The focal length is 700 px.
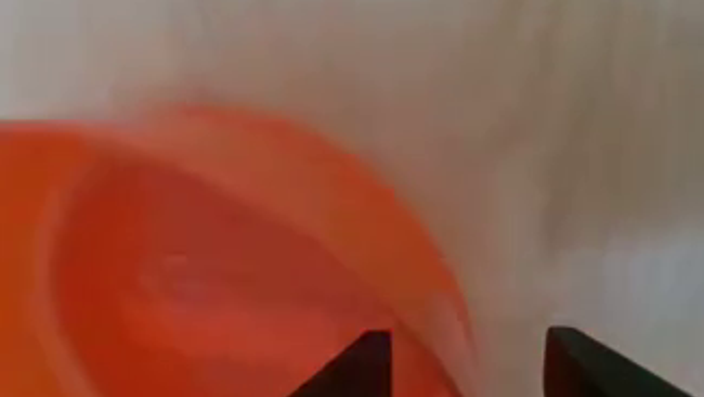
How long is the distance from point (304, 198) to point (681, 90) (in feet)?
0.225

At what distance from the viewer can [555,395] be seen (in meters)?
0.095

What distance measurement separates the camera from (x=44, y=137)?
143 mm

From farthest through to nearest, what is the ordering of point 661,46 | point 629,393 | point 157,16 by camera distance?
point 157,16
point 661,46
point 629,393

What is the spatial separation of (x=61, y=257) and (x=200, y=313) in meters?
0.032

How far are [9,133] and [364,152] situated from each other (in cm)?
6.9

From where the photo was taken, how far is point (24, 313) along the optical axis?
0.507ft

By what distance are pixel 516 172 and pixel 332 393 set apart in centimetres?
6.5

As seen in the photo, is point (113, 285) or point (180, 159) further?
point (113, 285)

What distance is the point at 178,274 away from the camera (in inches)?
5.93

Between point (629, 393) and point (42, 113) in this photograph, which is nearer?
point (629, 393)

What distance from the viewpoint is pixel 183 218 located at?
0.146 meters

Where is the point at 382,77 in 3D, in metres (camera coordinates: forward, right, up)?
(0.128, 0.006, 0.022)

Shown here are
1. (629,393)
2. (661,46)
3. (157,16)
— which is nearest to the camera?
(629,393)

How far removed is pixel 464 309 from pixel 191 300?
0.059 meters

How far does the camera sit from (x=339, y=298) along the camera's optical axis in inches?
5.59

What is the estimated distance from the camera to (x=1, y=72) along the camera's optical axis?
15.0cm

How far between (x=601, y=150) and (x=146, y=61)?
0.088 metres

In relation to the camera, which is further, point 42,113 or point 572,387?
point 42,113

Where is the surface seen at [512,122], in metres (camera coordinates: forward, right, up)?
(0.125, 0.029, 0.014)

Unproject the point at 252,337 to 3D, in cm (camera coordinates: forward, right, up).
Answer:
(15.0, -2.1, -3.0)

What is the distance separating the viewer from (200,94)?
0.140 meters

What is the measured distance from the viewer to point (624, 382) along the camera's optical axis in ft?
0.262
